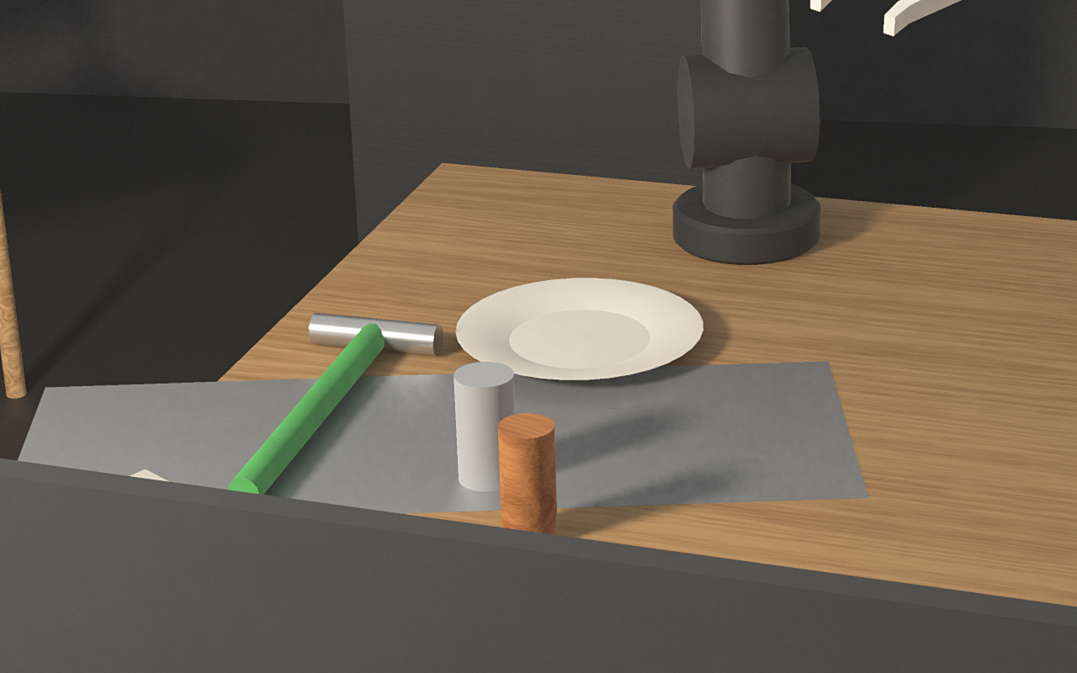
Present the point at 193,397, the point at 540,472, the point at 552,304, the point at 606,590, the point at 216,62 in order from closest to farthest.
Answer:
the point at 606,590 < the point at 540,472 < the point at 193,397 < the point at 552,304 < the point at 216,62

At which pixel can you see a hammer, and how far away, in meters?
[333, 384], 1.952 meters

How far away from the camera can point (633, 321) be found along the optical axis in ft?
6.867

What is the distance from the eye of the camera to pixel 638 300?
2116mm

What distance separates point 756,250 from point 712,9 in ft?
0.714

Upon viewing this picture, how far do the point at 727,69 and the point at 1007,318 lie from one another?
33.1 cm

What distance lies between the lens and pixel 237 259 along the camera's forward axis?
3909 mm

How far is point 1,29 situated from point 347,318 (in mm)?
2787

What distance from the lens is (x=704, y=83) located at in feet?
7.102

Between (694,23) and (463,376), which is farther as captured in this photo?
(694,23)

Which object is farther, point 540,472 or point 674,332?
point 674,332

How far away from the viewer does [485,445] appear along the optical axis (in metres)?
1.813

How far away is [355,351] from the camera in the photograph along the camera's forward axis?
2.005 m

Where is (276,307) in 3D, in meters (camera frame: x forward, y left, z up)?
(3.731, 0.398, 0.044)

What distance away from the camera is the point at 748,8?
7.066 feet

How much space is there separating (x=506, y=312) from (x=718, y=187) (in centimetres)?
24.9

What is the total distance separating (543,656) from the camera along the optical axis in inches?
53.45

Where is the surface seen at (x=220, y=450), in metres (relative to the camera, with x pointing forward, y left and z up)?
(1.904, 0.247, -0.088)
